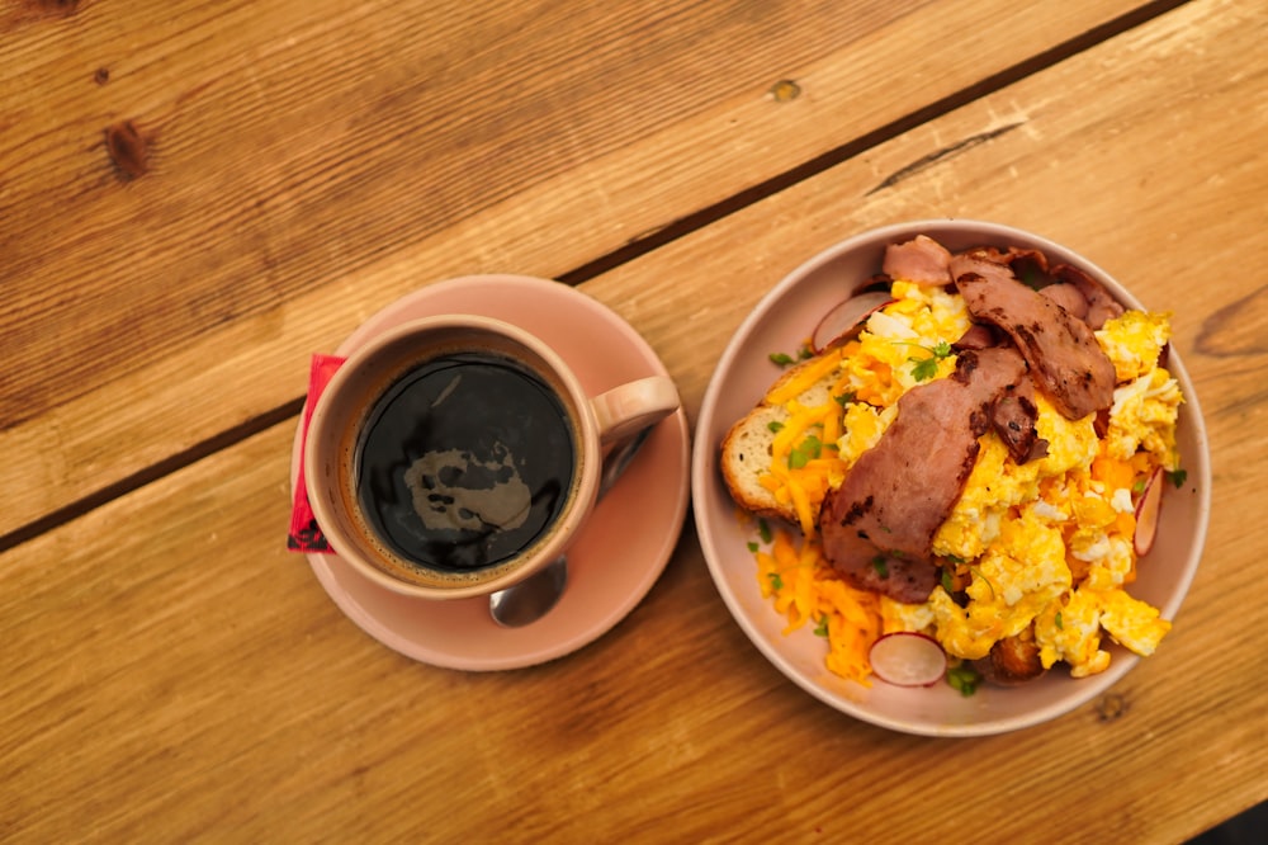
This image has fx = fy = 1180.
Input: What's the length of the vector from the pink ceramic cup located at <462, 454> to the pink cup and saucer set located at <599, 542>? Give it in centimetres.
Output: approx. 7 cm
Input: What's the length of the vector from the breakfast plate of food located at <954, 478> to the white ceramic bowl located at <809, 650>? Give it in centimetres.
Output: approx. 10 cm
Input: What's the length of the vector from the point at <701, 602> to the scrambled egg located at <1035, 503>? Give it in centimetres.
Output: approx. 14 cm
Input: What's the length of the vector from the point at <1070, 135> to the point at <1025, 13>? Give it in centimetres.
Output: approx. 6 cm
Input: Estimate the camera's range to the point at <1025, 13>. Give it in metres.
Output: approx. 0.51 m
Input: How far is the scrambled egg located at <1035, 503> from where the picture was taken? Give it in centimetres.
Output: approx. 43 cm
